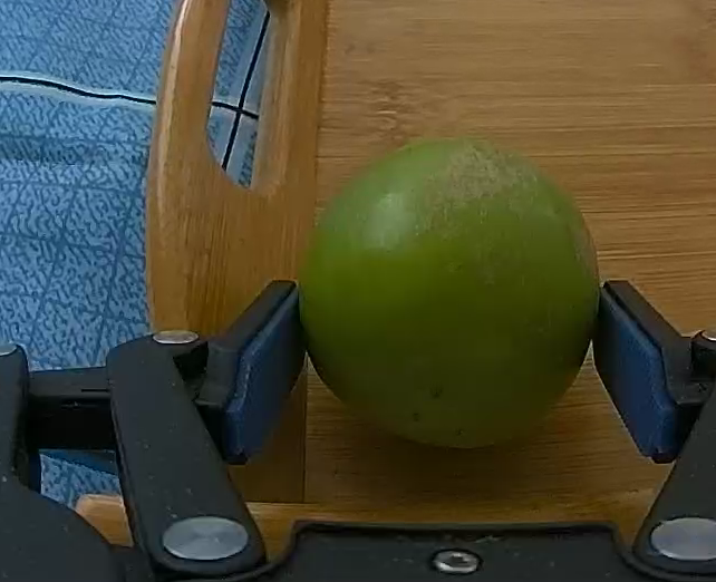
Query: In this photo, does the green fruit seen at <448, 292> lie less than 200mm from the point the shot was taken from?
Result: yes
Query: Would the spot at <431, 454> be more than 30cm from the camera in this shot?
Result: no
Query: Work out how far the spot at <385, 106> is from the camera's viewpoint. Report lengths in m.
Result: I'd estimate 0.233m.
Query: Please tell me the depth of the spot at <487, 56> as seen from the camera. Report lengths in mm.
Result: It's roughly 243mm from the lens.
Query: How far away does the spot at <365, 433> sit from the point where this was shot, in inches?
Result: 7.2in or so.
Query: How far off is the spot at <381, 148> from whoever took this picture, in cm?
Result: Roughly 22.5cm from the viewpoint.
